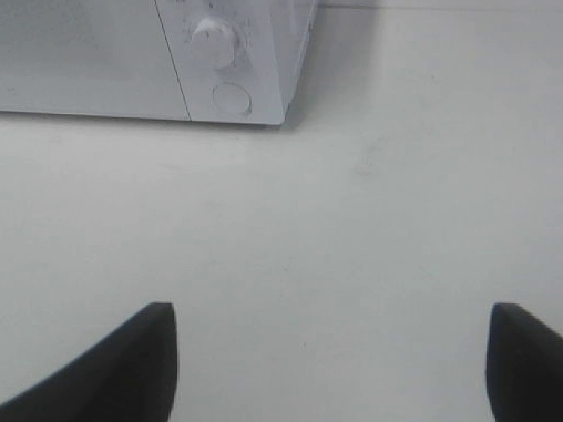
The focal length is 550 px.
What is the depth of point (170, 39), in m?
0.472
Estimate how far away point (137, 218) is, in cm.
47.9
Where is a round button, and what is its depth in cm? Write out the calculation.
Location: (214, 40)
Edges: (204, 59), (229, 25)
Span in the image = sqrt((229 - 204)^2 + (59 - 25)^2) = 42 px
Actual span: about 3.5 cm
Depth = focal length * actual span / span in the image = 550 * 3.5 / 42 = 45.8 cm
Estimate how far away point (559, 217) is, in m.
0.460
